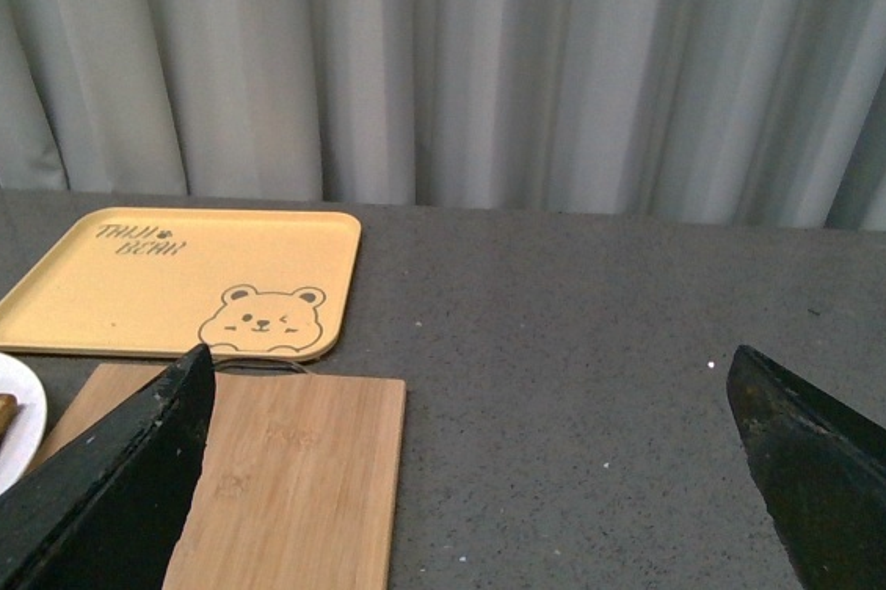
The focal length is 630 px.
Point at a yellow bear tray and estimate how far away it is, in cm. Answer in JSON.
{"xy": [173, 284], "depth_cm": 59.2}
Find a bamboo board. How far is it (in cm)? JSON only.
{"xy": [298, 466], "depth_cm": 39.8}
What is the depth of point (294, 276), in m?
0.601
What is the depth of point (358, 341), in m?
0.523
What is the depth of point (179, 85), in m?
0.685
